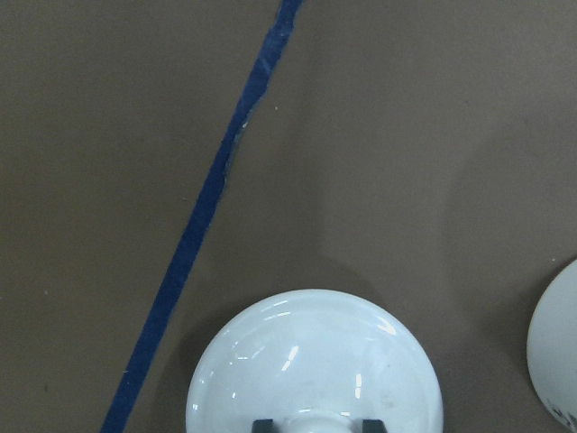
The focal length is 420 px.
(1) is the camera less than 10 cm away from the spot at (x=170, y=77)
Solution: no
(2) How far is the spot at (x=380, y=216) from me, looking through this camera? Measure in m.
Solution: 0.192 m
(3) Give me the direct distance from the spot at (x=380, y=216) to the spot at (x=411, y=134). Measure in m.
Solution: 0.039 m
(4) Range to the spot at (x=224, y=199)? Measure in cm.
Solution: 18.8 cm
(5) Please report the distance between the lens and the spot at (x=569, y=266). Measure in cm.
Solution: 19.4 cm
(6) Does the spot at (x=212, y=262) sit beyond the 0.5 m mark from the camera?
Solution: no
